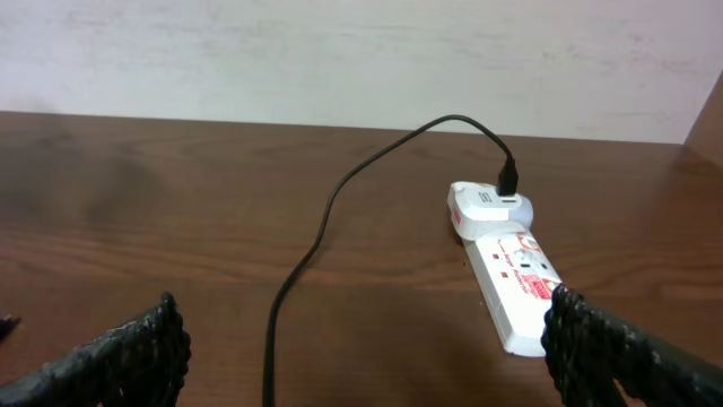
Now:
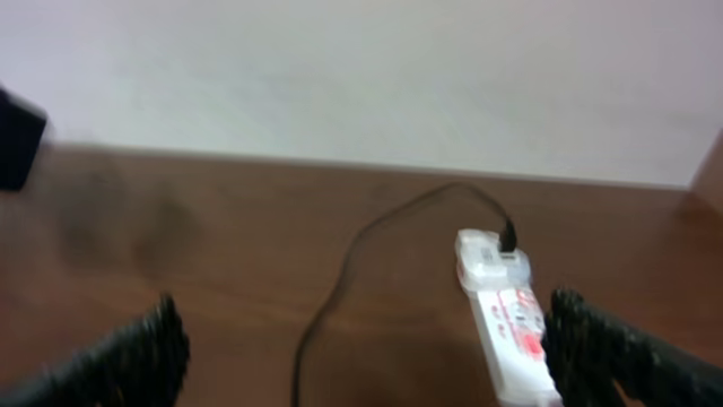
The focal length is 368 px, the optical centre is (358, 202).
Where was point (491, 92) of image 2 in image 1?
[481, 41]
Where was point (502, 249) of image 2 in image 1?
[501, 193]
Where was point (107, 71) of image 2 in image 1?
[55, 24]
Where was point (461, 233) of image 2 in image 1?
[454, 184]
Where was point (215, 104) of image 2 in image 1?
[180, 61]
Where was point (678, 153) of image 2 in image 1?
[674, 106]
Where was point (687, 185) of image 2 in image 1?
[683, 141]
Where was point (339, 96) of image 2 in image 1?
[317, 49]
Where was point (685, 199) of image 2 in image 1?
[682, 154]
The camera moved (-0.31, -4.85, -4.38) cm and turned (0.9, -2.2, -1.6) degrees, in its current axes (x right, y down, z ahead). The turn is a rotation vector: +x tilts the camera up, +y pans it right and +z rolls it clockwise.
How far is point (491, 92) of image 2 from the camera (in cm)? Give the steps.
In image 1: (481, 41)
Lens distortion: small
With the camera's turn undone = (481, 41) rotated by (-0.9, 2.2, 1.6) degrees = (500, 49)
Parallax in y = 49 - 92 = -43 px
Pixels from centre = 49 - 202 = -153 px
Depth = (focal length * move down - pixels from centre * move ahead) / parallax = (368 * (-4.85) - (-153) * (-4.38)) / (-43) = (-1784.8 - 670.14) / (-43) = -2454.94 / (-43) = 57.1 cm
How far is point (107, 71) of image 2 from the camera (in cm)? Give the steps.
In image 1: (55, 24)
Lens distortion: small
With the camera's turn undone = (55, 24) rotated by (-0.9, 2.2, 1.6) degrees = (85, 28)
Parallax in y = 28 - 71 = -43 px
Pixels from centre = 28 - 202 = -174 px
Depth = (focal length * move down - pixels from centre * move ahead) / parallax = (368 * (-4.85) - (-174) * (-4.38)) / (-43) = (-1784.8 - 762.12) / (-43) = -2546.92 / (-43) = 59.2 cm
